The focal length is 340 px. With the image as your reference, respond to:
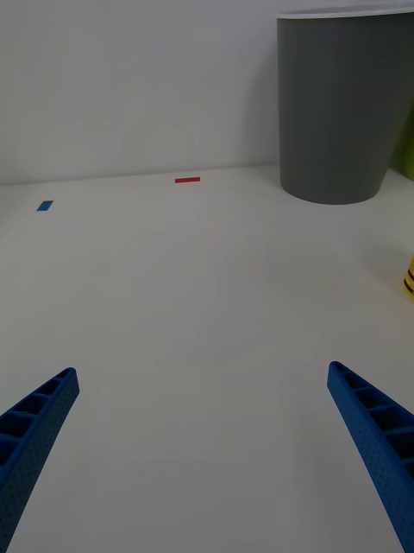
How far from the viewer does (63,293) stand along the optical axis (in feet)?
1.242

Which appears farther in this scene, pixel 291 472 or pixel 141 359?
pixel 141 359

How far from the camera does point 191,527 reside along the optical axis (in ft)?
0.635

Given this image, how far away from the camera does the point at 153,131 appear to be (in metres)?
0.606

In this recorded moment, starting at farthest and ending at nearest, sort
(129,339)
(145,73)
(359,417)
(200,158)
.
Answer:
(200,158)
(145,73)
(129,339)
(359,417)

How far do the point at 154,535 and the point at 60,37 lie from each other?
63.2 centimetres

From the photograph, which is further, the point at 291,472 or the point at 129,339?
the point at 129,339

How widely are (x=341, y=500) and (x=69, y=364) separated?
0.229 meters

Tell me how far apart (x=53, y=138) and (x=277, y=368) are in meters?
0.564

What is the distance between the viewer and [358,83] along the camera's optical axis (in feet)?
1.298

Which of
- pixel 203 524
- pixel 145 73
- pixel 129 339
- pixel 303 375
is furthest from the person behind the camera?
pixel 145 73

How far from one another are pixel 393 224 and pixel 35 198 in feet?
1.889

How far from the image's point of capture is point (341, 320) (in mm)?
320

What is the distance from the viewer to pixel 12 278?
0.409 meters

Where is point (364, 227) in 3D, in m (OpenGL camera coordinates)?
(0.214, 0.068, -0.455)

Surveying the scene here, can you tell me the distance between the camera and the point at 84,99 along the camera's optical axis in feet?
1.856

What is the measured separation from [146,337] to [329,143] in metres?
0.352

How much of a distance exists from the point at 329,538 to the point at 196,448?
91 millimetres

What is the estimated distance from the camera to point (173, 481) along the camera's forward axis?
0.703ft

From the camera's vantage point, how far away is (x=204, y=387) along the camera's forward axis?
269 mm

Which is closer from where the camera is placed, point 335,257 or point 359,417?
point 359,417

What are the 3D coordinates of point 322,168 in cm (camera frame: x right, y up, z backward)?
(16.6, 15.6, -48.1)

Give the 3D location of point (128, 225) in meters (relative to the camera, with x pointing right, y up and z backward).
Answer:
(-0.114, 0.076, -0.496)
